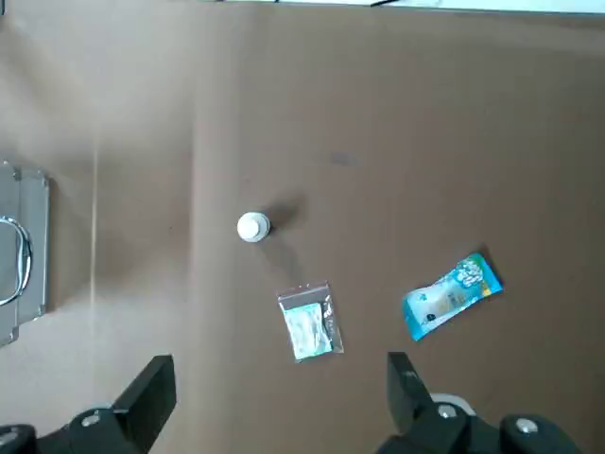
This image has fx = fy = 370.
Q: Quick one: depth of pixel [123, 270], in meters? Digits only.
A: 0.63
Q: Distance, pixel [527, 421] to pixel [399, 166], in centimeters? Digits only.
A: 56
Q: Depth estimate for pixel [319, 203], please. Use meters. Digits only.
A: 0.62
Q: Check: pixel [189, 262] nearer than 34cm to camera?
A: Nope
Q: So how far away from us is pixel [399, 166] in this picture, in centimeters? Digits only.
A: 62
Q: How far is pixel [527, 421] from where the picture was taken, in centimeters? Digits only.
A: 9
